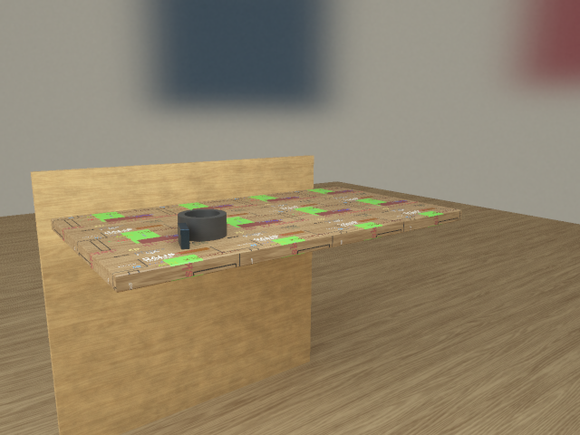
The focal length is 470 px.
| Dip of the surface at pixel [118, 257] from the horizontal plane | 0 deg |
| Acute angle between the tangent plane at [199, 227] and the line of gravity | 0 deg |
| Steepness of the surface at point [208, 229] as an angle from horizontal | 90 deg |
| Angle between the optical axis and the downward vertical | 78 deg |
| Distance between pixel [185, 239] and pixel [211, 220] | 8.2 centimetres |
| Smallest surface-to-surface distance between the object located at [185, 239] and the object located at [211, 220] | 0.6 centimetres |
